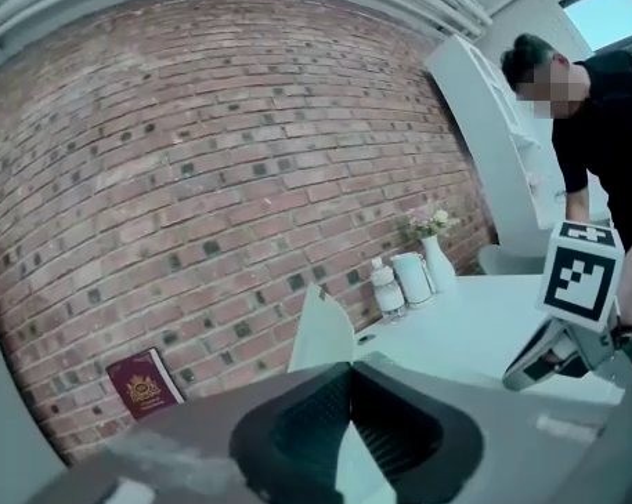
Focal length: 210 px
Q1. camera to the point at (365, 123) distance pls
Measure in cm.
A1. 73.3

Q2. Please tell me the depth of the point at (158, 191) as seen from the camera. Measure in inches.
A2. 19.4

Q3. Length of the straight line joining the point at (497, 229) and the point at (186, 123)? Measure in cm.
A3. 145.5

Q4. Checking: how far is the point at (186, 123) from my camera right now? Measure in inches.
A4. 20.6

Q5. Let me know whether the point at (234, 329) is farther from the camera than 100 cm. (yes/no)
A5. no

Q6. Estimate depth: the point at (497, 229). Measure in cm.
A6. 89.1

